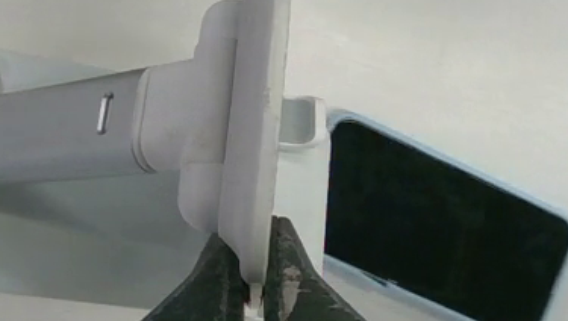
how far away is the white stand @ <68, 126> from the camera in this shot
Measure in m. 0.142 metres
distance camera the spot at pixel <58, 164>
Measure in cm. 14.3 centimetres
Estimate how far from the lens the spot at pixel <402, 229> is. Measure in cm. 33.9 centimetres
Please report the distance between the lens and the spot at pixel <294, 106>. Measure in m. 0.192 metres
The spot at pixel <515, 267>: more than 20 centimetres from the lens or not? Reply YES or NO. YES
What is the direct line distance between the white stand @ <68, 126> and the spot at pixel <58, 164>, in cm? 0.9 centimetres
